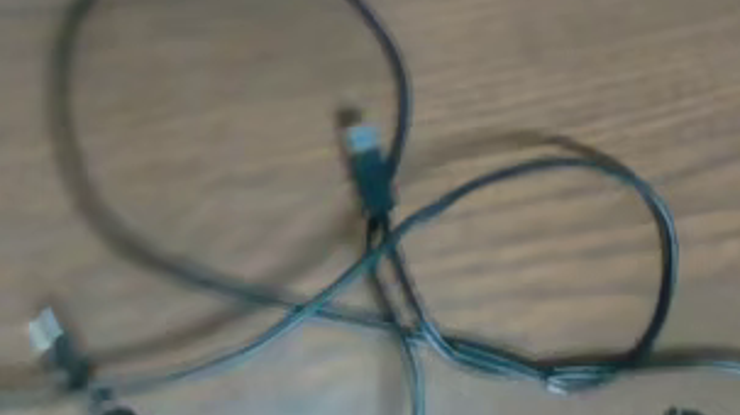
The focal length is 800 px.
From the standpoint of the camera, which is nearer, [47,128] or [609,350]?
[47,128]

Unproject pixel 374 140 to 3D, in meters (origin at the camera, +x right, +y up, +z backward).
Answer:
(0.003, 0.031, -0.363)

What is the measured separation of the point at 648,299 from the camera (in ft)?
1.250

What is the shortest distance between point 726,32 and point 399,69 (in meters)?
0.184

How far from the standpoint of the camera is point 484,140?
0.376 metres

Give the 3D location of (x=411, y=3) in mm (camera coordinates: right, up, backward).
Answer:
(20, 98, -378)

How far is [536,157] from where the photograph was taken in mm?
380

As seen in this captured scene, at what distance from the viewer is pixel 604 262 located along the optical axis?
1.243 feet

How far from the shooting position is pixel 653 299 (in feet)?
1.252

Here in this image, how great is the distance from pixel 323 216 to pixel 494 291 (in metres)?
0.086

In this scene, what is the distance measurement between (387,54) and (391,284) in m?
0.107

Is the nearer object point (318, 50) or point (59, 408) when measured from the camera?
point (59, 408)

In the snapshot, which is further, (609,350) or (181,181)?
(609,350)

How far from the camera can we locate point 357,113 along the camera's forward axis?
14.37 inches

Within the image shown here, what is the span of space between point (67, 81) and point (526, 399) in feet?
0.804

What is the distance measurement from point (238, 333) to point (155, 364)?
3.5cm

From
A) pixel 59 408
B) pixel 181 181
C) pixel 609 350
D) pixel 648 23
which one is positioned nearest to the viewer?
pixel 59 408

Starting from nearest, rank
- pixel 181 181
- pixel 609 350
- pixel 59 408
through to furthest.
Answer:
1. pixel 59 408
2. pixel 181 181
3. pixel 609 350

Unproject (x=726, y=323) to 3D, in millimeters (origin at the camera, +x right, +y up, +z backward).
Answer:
(177, -58, -388)

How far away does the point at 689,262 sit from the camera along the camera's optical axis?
38.8 cm

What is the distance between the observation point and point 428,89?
374mm

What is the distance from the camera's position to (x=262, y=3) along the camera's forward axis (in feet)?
1.193

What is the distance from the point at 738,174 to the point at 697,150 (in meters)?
0.026
